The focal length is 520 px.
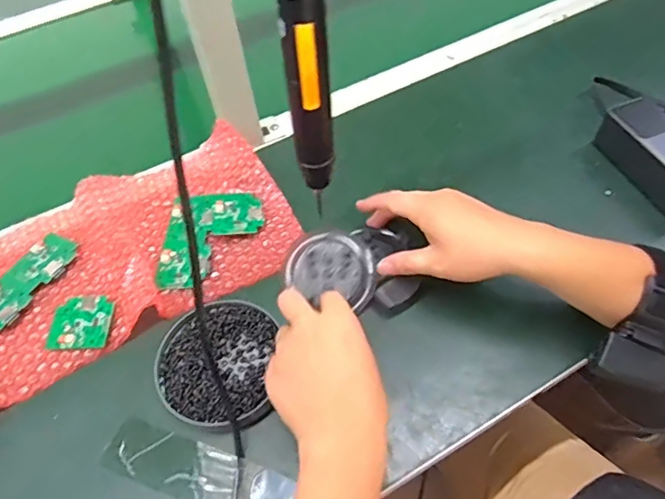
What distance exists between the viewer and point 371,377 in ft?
1.239

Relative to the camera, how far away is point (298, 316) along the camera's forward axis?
41.0 centimetres

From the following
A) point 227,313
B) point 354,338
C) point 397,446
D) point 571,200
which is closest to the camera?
point 354,338

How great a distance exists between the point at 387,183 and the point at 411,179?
0.111 feet

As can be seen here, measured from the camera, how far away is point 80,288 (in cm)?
52.8

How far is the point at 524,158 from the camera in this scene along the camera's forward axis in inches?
23.92

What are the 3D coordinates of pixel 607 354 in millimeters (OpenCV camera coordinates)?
(216, 83, 404)

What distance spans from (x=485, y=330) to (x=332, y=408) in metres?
0.189

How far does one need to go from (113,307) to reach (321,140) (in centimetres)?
26.1

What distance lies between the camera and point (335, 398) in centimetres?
36.1

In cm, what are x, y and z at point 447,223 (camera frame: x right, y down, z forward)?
(9.7, -2.2, 43.9)

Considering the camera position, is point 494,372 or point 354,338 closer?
point 354,338

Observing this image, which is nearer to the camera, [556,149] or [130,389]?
[130,389]

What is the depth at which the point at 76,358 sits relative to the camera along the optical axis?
48.5 centimetres

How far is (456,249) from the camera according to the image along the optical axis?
0.436 meters

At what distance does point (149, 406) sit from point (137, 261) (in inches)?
5.63

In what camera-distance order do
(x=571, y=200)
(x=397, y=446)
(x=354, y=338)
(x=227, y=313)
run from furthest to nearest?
(x=571, y=200) → (x=227, y=313) → (x=397, y=446) → (x=354, y=338)

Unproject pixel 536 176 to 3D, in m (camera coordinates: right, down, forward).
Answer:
(0.235, -0.084, 0.594)

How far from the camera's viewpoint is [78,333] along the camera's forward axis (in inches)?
19.44

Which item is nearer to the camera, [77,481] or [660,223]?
[77,481]

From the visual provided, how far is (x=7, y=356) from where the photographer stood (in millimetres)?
490

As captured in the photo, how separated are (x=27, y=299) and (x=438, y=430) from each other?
0.408 m

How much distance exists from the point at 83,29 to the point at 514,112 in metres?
0.736
